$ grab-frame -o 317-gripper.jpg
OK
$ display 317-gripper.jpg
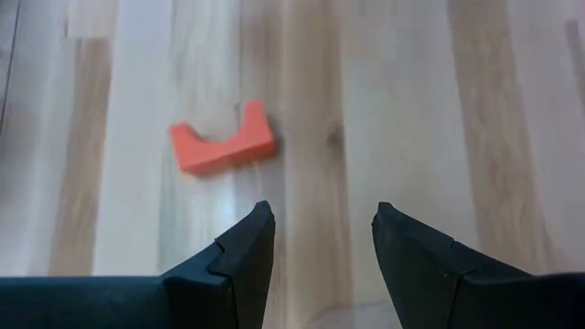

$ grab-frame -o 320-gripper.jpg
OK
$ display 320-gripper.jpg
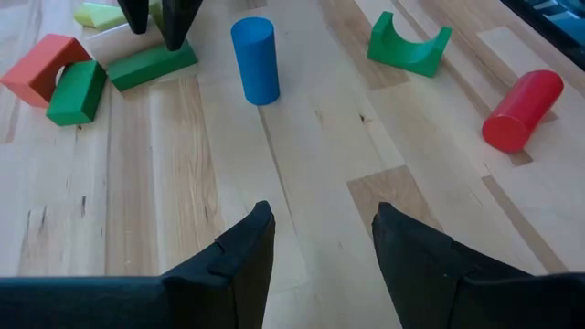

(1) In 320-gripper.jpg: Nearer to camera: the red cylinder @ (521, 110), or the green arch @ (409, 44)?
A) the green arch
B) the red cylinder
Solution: B
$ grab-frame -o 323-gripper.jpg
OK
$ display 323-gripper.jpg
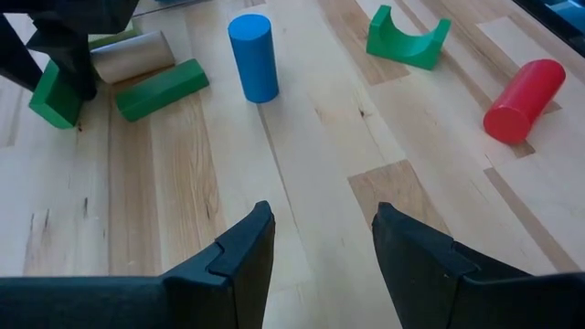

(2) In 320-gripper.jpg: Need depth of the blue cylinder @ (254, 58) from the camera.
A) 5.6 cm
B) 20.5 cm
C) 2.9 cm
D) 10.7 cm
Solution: B
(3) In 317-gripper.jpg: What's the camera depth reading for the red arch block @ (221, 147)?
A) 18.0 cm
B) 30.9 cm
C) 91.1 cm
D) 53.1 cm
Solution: A
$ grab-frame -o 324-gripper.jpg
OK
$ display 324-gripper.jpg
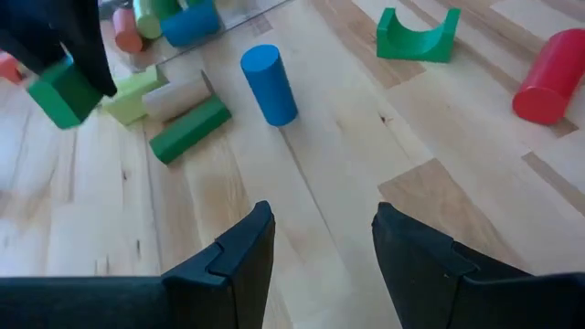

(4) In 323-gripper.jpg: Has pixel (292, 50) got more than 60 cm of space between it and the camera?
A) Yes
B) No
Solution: B
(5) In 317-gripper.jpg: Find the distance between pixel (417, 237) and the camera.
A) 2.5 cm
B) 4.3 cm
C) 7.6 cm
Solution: C
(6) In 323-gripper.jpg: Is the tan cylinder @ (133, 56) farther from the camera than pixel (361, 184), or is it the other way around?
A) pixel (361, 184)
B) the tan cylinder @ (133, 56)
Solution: B
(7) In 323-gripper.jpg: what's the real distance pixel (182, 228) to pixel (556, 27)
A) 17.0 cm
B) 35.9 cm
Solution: B
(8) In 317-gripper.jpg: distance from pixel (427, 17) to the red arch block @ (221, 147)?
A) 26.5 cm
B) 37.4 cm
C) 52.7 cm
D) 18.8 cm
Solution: D
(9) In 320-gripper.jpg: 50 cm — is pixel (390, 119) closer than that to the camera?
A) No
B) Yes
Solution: B
